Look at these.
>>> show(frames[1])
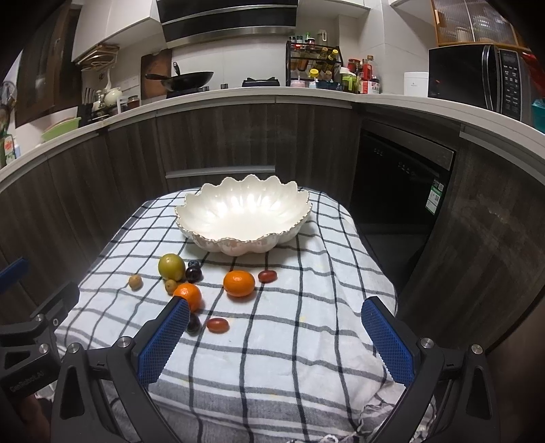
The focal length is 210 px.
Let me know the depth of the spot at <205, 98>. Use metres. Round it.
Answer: 0.74 metres
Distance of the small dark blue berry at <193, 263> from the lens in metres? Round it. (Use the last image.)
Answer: 0.34 metres
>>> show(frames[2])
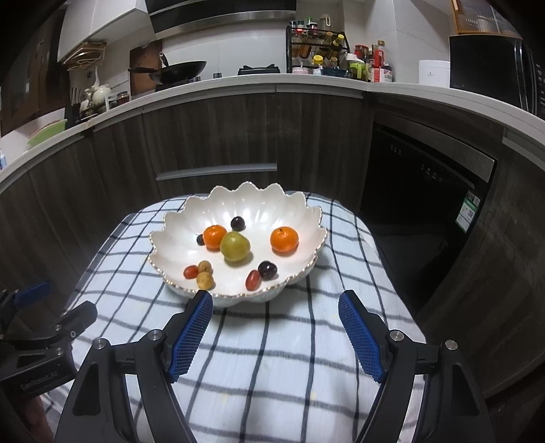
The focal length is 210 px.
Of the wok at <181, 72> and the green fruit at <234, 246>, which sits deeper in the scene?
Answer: the wok
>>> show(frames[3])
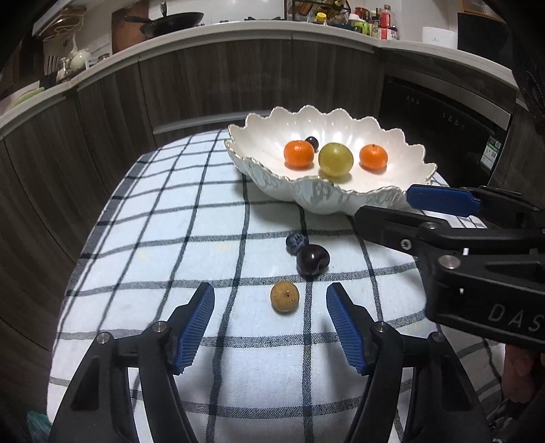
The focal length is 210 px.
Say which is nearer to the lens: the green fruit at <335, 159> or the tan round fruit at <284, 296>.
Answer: the tan round fruit
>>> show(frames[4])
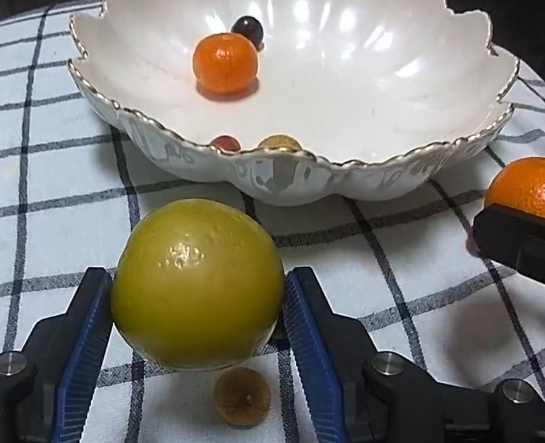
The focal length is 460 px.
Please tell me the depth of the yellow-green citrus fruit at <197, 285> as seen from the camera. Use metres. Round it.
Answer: 0.10 metres
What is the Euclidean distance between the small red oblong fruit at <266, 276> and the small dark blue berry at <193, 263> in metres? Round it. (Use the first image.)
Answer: 0.13 metres
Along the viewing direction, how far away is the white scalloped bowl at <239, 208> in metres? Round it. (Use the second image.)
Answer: 0.42 metres
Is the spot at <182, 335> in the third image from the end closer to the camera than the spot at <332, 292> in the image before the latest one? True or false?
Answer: true
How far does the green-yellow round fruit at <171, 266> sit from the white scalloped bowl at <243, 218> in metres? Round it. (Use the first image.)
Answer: 0.22 metres
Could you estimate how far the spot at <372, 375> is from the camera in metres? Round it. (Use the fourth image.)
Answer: 0.08 metres
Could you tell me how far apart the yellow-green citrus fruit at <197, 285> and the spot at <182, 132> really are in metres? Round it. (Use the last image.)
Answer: 0.19 metres
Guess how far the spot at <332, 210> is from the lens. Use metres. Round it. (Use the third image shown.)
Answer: 0.19 metres
